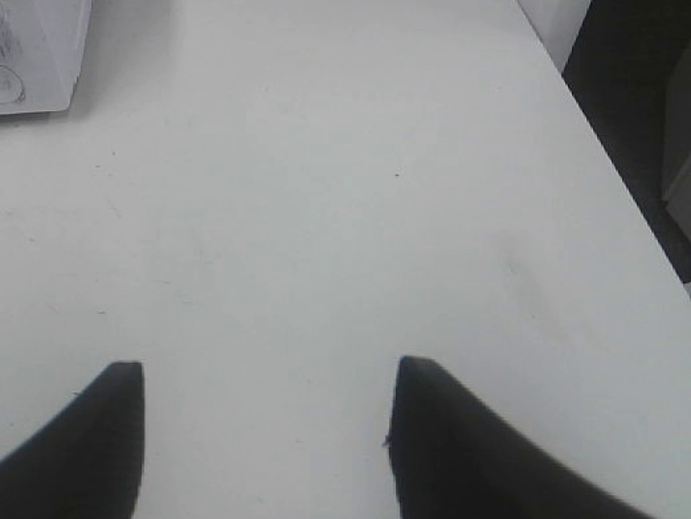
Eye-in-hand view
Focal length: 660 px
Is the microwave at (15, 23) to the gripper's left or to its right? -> Left
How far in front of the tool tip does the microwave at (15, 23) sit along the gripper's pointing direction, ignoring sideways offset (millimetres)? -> Roughly 376 mm
